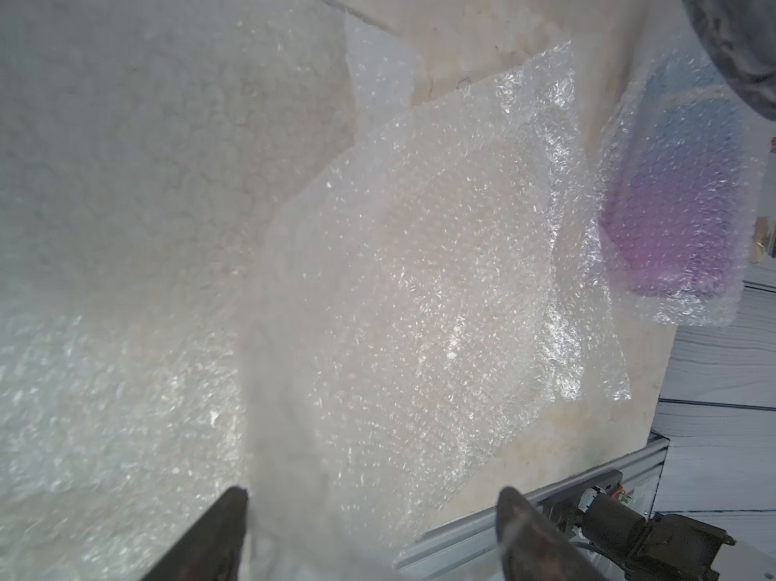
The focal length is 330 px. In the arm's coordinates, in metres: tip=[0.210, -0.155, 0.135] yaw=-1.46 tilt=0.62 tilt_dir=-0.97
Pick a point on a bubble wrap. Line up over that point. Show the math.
Bubble wrap: pixel (427, 315)
Going straight down, the gripper lands at: (248, 358)
Error right in the image: about 0.130 m
Error up in the image: about 0.010 m
Image right, in the arm's axes = (cos(yaw), sin(yaw)) = (cos(-1.46), sin(-1.46)) = (0.111, -0.994)
Image up, in the arm's axes = (-sin(yaw), cos(yaw)) = (0.994, 0.111)
Move = error right * image right + error up * image up = 0.130 * (0.111, -0.994) + 0.010 * (0.994, 0.111) = (0.024, -0.128) m
Target = tip + move = (0.210, -0.155) + (0.024, -0.128) = (0.234, -0.283) m
Length of the move = sqrt(0.024^2 + (-0.128)^2) = 0.130 m
Already lined up (within 0.02 m)? 0.130 >= 0.02, so no
